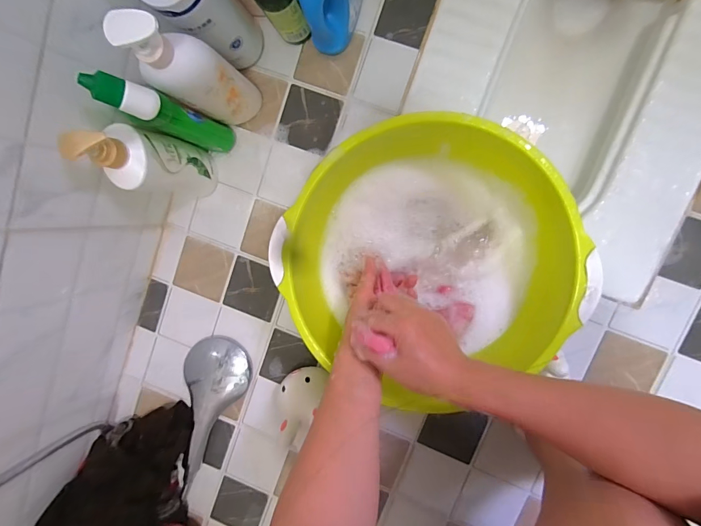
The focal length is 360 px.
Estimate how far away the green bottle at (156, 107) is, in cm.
48.7
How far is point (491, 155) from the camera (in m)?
0.435
